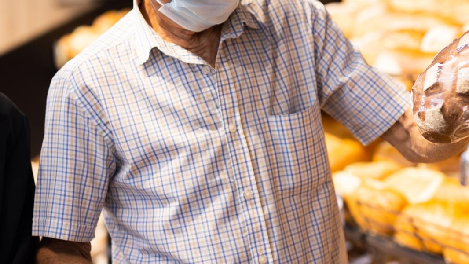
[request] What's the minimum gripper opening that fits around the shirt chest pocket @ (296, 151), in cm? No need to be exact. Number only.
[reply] 10
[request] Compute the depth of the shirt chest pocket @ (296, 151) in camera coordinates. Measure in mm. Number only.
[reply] 1638
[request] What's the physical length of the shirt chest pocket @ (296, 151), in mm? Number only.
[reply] 137
